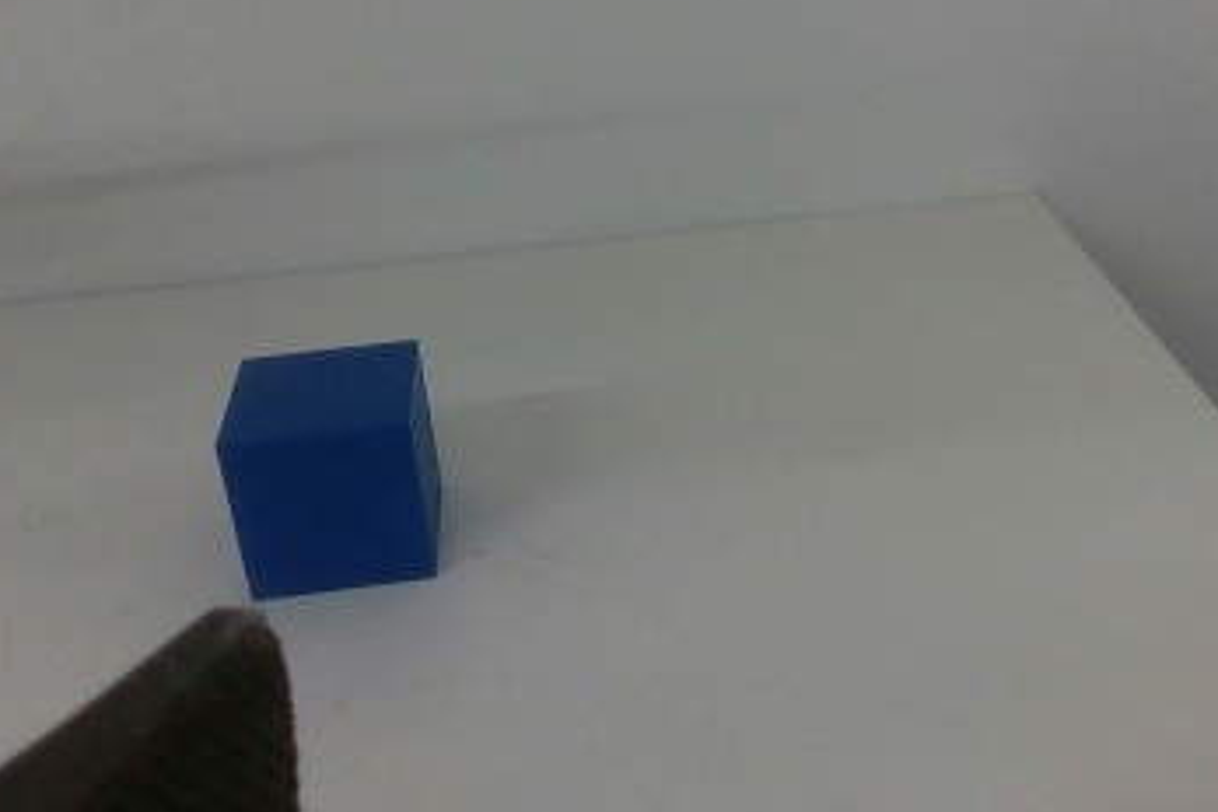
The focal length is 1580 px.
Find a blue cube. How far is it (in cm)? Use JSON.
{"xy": [330, 467], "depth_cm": 43.2}
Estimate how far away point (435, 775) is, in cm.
37.7
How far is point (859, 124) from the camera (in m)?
0.662
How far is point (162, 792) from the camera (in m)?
0.093
